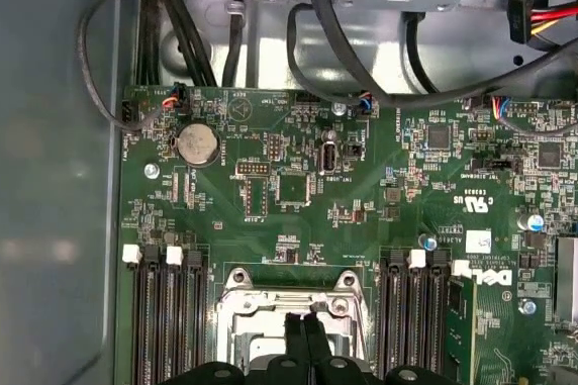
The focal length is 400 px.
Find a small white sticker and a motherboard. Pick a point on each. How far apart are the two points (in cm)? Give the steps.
Small white sticker: pixel (478, 239), depth ~ 20.9 cm
Motherboard: pixel (438, 234), depth ~ 20.9 cm
Difference across the image ~ 2.2 cm
Depth difference = 20.9 - 20.9 = 0.0 cm
Distance = sqrt(difference across the image**2 + depth difference**2) = sqrt(2.2**2 + 0.0**2) = 2.2 cm
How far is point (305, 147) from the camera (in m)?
0.209
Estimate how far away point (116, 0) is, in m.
0.196
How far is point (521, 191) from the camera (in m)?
0.209
